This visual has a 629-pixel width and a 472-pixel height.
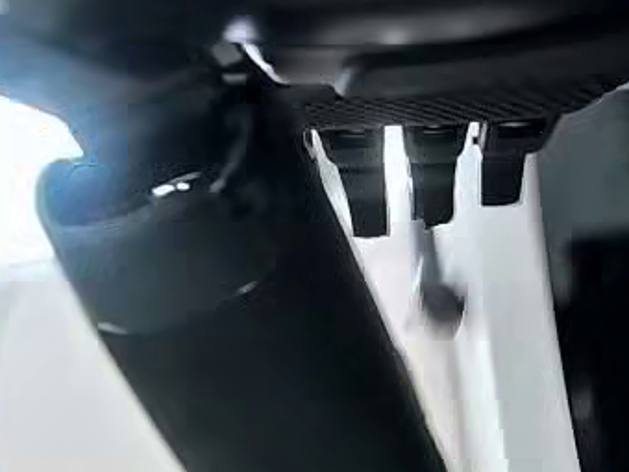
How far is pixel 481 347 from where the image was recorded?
222mm

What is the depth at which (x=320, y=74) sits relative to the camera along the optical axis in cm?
6.2

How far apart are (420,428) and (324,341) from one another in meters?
0.027

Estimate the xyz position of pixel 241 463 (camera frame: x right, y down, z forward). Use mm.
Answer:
(-10, 30, 73)

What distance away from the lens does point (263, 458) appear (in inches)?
2.86

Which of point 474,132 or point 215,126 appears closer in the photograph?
point 215,126

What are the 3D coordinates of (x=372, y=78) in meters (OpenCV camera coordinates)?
(0.006, -0.017, 0.062)

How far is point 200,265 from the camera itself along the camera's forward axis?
0.202 ft

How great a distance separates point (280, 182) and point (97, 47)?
0.071 ft

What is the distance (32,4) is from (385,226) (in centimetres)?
10.7

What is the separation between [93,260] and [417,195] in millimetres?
103

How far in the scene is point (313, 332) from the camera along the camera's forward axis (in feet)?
0.222

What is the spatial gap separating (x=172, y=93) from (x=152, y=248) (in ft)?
0.054

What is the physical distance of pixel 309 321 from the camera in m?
0.067

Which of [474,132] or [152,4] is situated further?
[474,132]

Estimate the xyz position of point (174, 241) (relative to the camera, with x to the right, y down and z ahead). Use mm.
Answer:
(-15, 1, 61)

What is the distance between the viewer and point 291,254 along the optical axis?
0.064 m

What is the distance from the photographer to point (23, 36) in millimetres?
57

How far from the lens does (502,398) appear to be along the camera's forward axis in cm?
21.8

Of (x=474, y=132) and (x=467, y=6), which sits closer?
(x=467, y=6)
